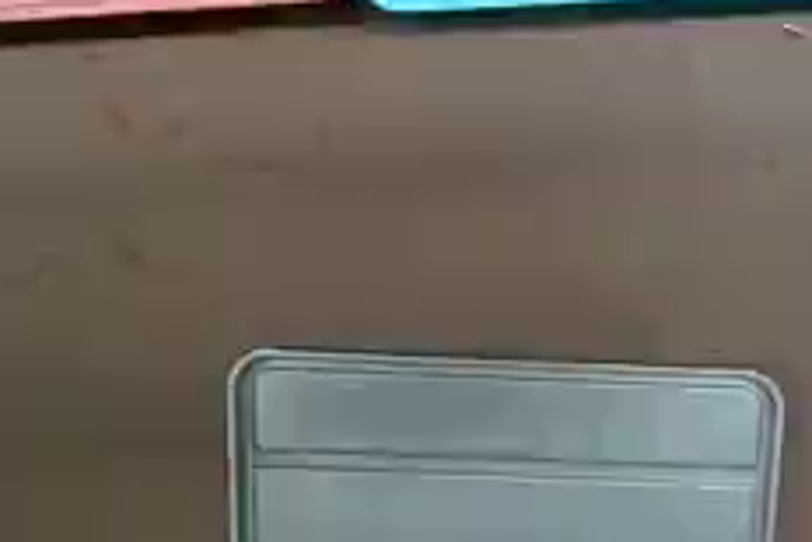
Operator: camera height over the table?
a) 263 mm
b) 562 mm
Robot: b
